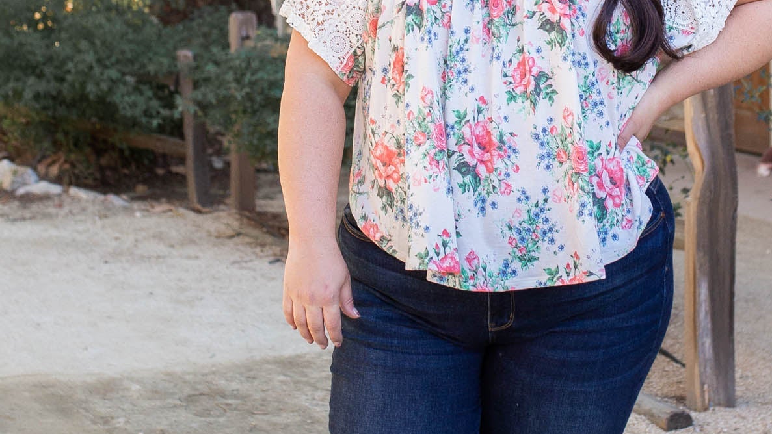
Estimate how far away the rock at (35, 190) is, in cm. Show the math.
Endpoints: (15, 190), (63, 188)
Real span ≈ 26.0 cm
Apparent span = √((63 - 15)² + (190 - 188)²) = 48 px
Focal length ≈ 1480 px
Depth = focal length · real span / apparent span = 1480 · 26.0 / 48 = 801.7 cm
